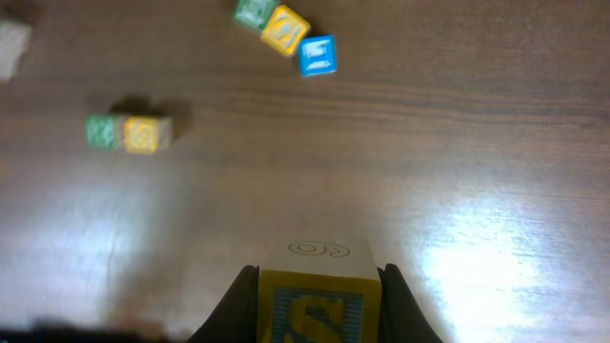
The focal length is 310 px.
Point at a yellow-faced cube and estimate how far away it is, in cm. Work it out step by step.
Location: (287, 28)
Edges: (269, 20), (300, 40)
Size in pixels = √((300 - 269)² + (40 - 20)²) = 37 px
Real size ≈ 3.1 cm
Distance = focal length · real size / size in pixels = 310 · 3.1 / 37 = 26.0 cm
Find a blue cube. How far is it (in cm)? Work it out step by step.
Location: (316, 47)
Edges: (315, 37), (319, 74)
Size in pixels = √((319 - 315)² + (74 - 37)²) = 37 px
Real size ≈ 3.1 cm
Distance = focal length · real size / size in pixels = 310 · 3.1 / 37 = 26.0 cm
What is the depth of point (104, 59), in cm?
31.4
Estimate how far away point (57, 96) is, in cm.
33.0
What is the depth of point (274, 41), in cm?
26.5
